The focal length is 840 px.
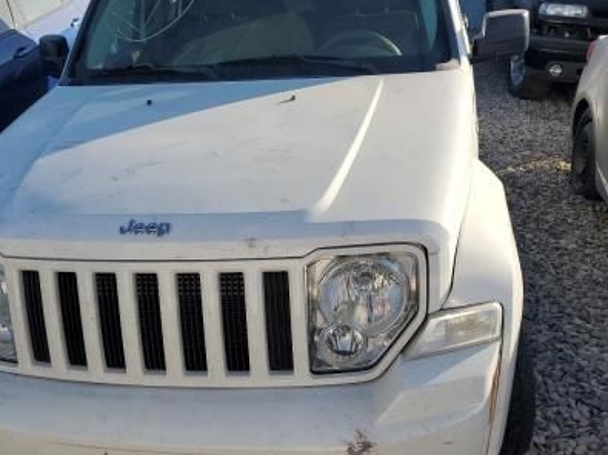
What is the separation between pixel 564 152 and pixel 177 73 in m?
4.28

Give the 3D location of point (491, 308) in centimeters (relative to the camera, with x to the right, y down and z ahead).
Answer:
(51, 22, 232)

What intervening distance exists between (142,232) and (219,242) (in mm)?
216

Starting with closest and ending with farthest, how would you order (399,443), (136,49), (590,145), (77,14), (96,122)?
(399,443)
(96,122)
(136,49)
(590,145)
(77,14)

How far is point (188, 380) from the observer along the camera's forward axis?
7.52 feet

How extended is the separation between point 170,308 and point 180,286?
6 centimetres

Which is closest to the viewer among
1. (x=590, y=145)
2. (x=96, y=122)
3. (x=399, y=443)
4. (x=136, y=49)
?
(x=399, y=443)

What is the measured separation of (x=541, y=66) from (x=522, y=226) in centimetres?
332

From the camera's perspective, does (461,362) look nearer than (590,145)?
Yes

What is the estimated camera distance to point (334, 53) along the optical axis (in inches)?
139

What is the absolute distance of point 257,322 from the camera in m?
2.23

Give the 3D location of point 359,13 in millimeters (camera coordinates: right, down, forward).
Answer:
(240, -935, 3638)

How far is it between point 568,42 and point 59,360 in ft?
21.8

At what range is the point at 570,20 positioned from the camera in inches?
307

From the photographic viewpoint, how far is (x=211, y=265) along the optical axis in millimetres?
2207

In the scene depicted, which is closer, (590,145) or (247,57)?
(247,57)

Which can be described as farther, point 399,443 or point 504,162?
point 504,162

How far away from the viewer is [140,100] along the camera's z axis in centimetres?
321

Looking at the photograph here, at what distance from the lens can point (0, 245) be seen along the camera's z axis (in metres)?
2.30

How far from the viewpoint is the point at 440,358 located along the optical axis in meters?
2.27

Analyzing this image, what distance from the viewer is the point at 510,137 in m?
7.26

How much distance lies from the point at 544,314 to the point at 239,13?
80.5 inches

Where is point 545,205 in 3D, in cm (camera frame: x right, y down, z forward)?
(159, -15, 562)
